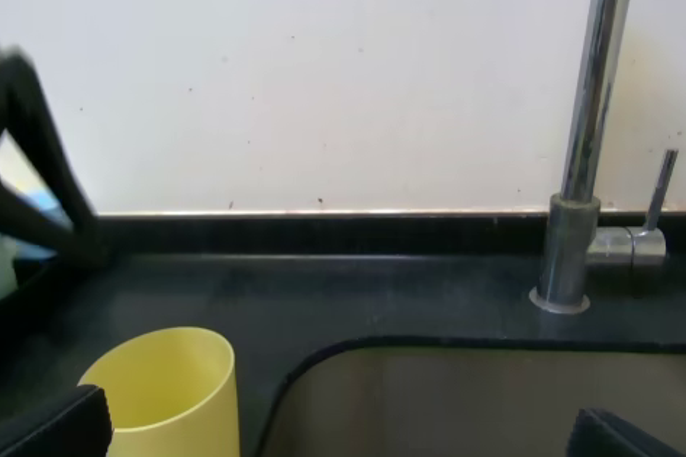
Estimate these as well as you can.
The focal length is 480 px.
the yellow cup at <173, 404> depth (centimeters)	27.1
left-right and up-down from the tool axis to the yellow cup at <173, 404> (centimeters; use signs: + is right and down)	[-9.7, 12.7]
